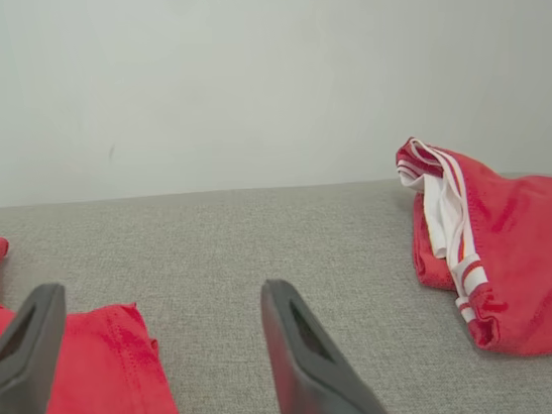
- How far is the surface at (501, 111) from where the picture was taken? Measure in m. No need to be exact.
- 0.64 m
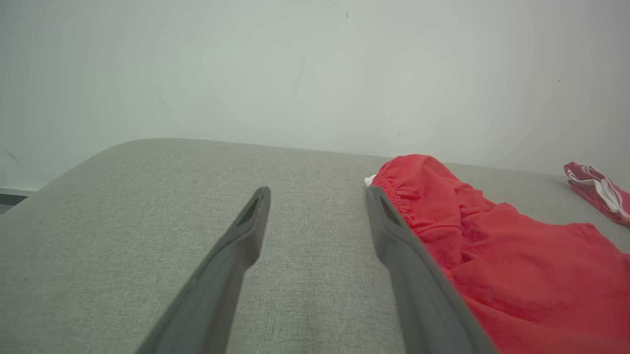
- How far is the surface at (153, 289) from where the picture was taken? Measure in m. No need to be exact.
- 0.19 m
